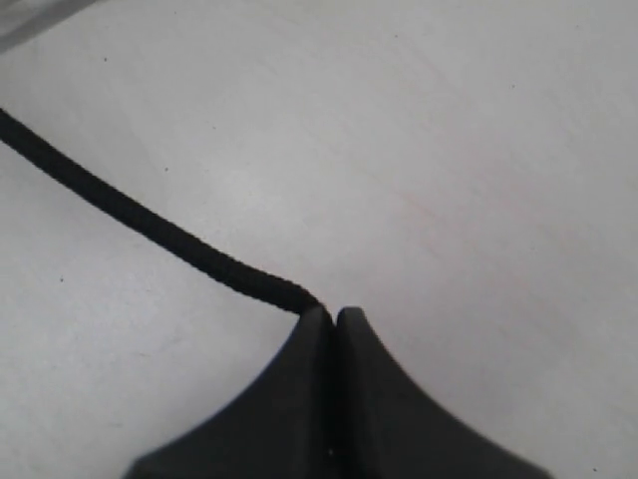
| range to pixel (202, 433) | 6 centimeters |
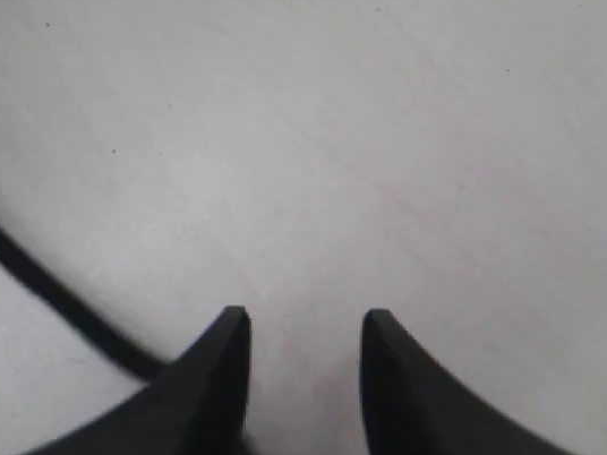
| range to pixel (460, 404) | 8 centimeters |
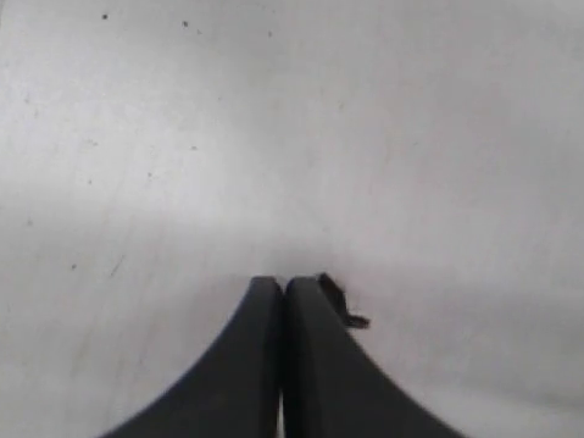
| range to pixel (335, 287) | 14 centimeters |
